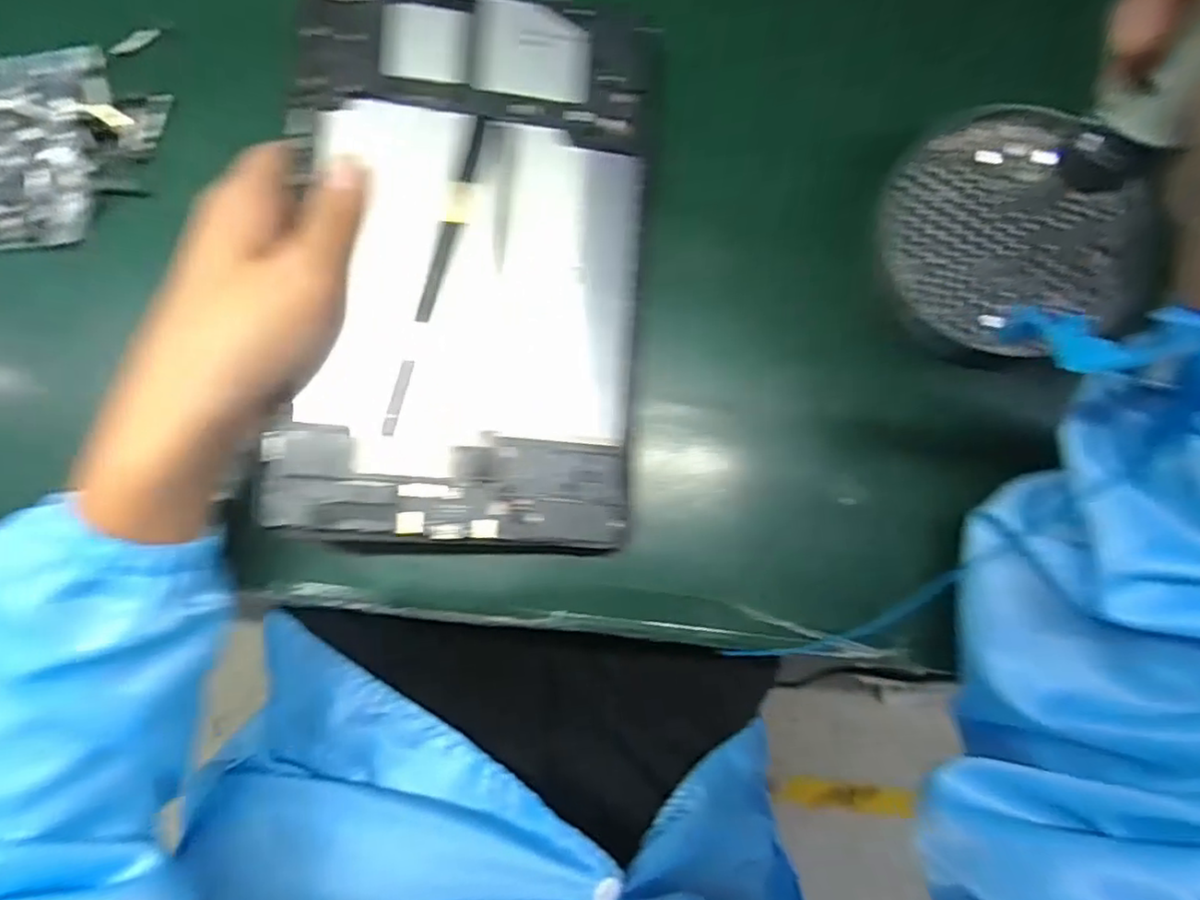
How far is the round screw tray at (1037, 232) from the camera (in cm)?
30.7
